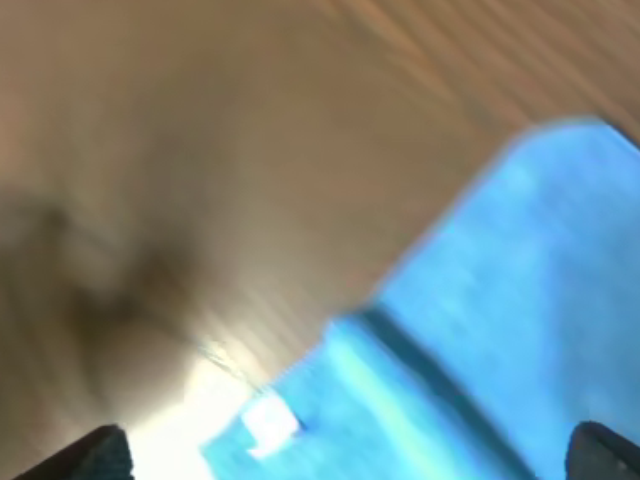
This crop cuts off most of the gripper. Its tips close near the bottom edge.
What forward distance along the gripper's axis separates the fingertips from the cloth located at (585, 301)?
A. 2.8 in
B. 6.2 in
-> B
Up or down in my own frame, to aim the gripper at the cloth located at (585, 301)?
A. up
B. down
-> B
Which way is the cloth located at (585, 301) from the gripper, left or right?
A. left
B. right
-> B
